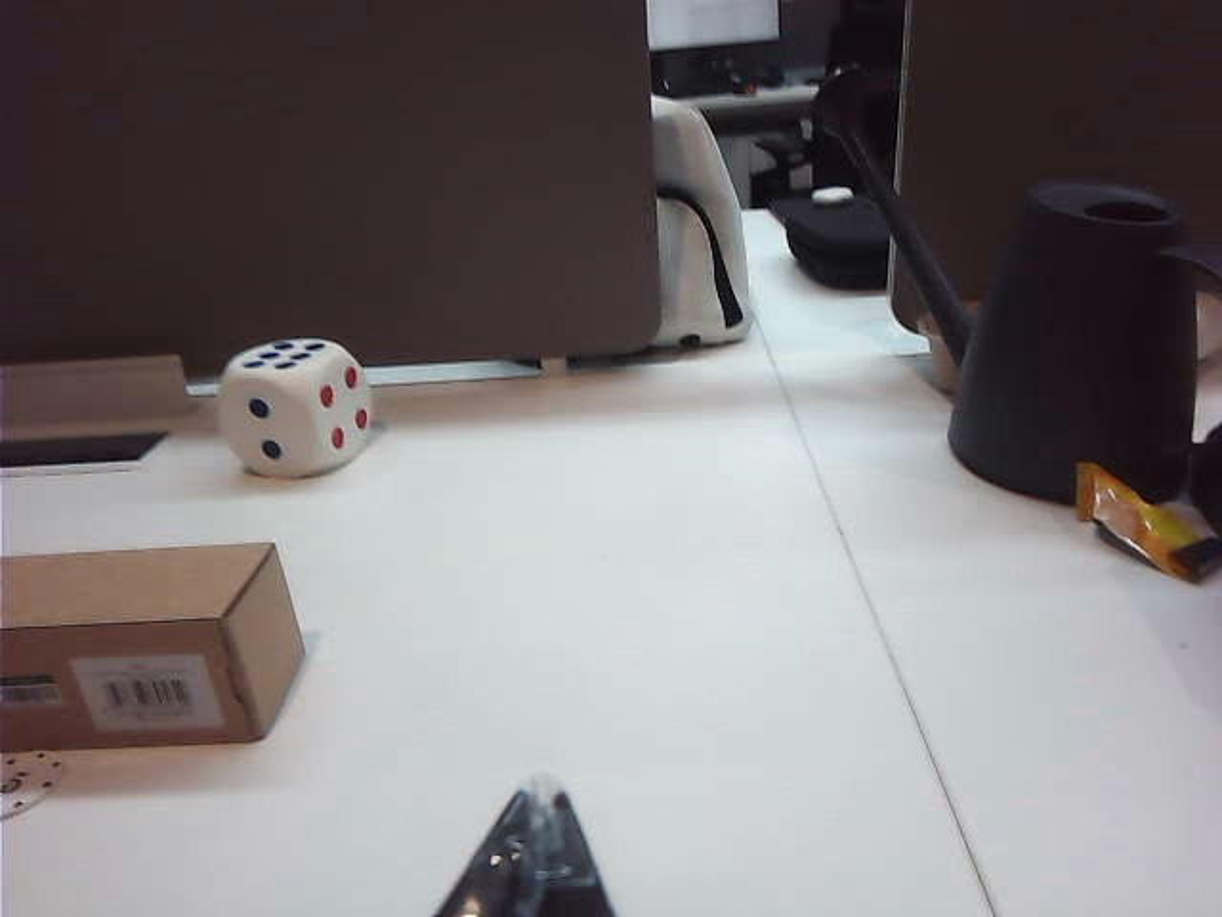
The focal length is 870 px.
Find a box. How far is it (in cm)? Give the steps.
Position in the image: (134, 640)
Endpoints: (146, 550), (153, 743)
Apparent size = √((153 - 146)² + (743 - 550)²) = 193 px
Actual size ≈ 9.0 cm
Depth = focal length · actual size / apparent size = 870 · 9.0 / 193 = 40.6 cm
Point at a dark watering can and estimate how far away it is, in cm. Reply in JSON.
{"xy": [1079, 335], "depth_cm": 51.1}
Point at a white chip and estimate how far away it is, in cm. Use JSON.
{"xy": [21, 782], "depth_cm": 38.3}
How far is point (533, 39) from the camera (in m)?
0.663
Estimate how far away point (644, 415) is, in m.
0.710
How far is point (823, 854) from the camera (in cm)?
32.4
